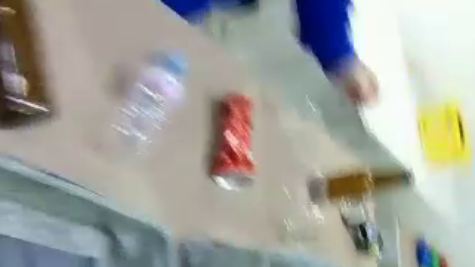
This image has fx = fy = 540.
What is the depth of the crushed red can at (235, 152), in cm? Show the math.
Real span: about 13.1 cm
Edge pixels: (230, 189), (244, 95)
Apparent span = sqrt((244 - 230)^2 + (189 - 95)^2) = 95 px
Depth = focal length * real span / apparent span = 540 * 13.1 / 95 = 74.5 cm
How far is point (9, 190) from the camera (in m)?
0.410
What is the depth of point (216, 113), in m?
0.750
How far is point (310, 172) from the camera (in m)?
0.973
